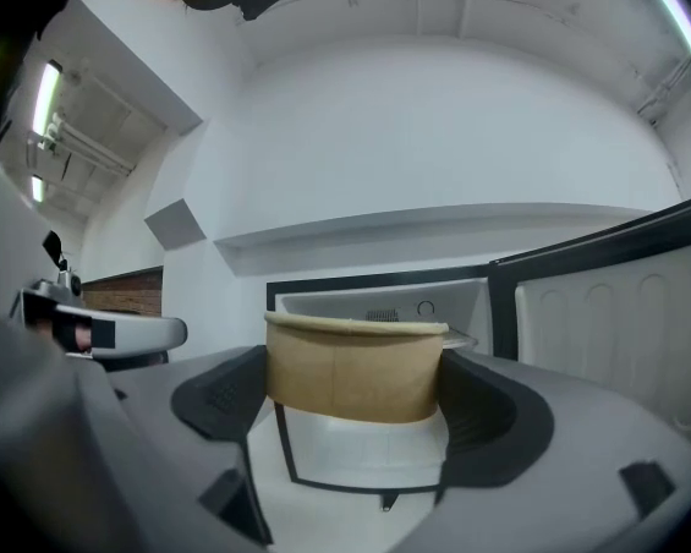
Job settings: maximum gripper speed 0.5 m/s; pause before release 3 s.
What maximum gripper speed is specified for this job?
0.5 m/s
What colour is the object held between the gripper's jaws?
The held object is tan.
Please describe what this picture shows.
A grey and black gripper holds a tan container in front of an open white compartment with dark edging, in a room with white walls and fluorescent lights.
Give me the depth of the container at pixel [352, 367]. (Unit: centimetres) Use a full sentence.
The container at pixel [352, 367] lies at roughly 7.0cm from the camera.
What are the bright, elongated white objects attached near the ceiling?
They are fluorescent-style light fixtures.
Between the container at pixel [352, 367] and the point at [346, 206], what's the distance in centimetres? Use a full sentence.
The estimated distance from the point at [346, 206] to the container at pixel [352, 367] is 64.5cm.
